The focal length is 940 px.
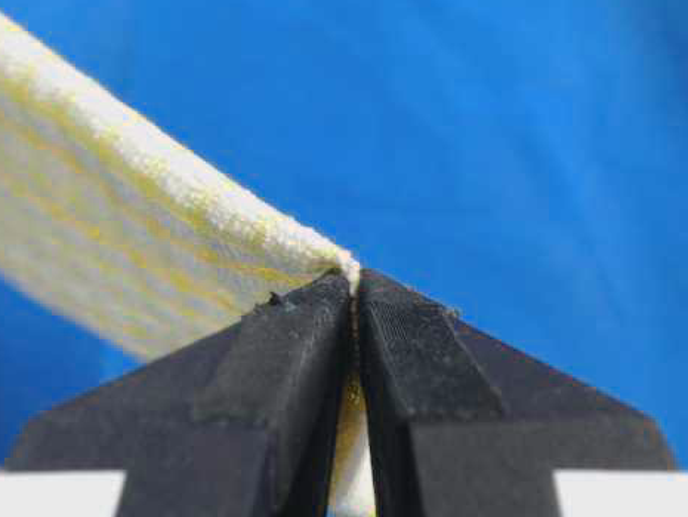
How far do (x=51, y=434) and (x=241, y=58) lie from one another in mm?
362

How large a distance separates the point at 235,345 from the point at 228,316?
87mm

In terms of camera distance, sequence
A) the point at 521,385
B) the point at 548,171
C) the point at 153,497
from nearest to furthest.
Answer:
the point at 153,497, the point at 521,385, the point at 548,171

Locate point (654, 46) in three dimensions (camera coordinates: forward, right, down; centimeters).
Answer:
(48.3, 16.0, -10.9)

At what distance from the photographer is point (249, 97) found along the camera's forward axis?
0.418 metres

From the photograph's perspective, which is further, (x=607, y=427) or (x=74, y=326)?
(x=74, y=326)

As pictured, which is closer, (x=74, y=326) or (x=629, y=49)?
(x=74, y=326)

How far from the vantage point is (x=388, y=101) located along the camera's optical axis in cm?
43.1

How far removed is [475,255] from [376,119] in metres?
0.079

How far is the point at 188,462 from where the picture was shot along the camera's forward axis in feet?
0.266

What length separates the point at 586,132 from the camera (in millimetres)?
445

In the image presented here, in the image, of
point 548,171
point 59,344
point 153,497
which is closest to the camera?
point 153,497

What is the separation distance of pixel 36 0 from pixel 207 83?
0.290 ft

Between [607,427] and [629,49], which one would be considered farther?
[629,49]

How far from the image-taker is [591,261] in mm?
407

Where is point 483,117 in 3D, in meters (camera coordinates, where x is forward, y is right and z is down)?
(0.437, 0.065, -0.065)

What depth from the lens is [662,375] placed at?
0.387m

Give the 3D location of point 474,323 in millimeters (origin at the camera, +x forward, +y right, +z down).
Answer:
(380, 53, 26)

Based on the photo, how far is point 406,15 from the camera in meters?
0.462

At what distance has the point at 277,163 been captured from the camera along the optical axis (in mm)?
402

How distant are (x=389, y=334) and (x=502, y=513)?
0.049m

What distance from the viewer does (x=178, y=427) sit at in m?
0.088

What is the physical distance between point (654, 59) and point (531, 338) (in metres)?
0.184
